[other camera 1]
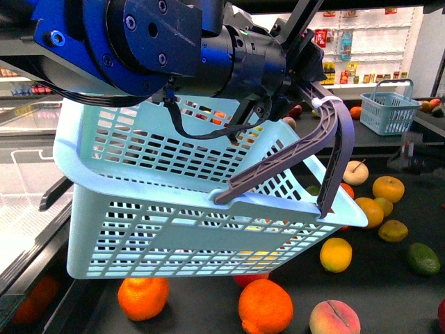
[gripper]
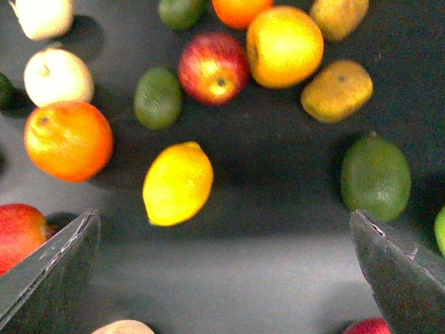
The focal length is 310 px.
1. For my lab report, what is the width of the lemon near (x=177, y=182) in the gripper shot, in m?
0.074
